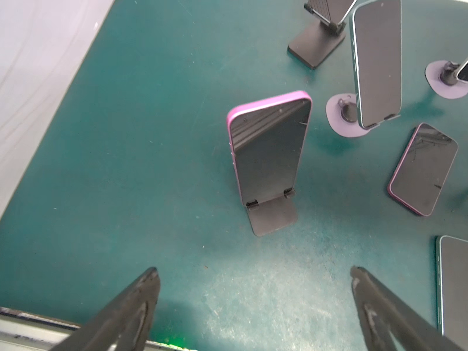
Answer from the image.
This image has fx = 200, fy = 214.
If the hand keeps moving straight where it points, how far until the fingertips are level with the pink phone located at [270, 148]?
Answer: About 11.1 centimetres.
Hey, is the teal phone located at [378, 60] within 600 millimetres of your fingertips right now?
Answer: Yes
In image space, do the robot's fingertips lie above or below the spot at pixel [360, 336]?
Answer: In the picture, the robot's fingertips are above the spot at pixel [360, 336].
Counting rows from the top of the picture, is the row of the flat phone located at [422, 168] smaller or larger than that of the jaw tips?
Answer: The row number is smaller for the flat phone located at [422, 168].
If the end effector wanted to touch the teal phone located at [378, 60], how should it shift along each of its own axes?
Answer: Go 16.9 centimetres right, 9.1 centimetres up and 23.1 centimetres forward.
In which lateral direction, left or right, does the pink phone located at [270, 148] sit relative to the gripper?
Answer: Right, I think.
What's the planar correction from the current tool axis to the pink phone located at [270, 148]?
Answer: To line the gripper up with the pink phone located at [270, 148] in its own frame, it should move 1.8 centimetres right and 2.1 centimetres up.
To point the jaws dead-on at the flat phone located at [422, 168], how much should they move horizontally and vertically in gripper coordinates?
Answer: The alignment correction needed for the flat phone located at [422, 168] in the end effector's frame is 28.5 centimetres right and 5.9 centimetres down.
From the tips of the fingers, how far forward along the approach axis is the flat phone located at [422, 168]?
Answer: Roughly 22.7 centimetres ahead of the tips.
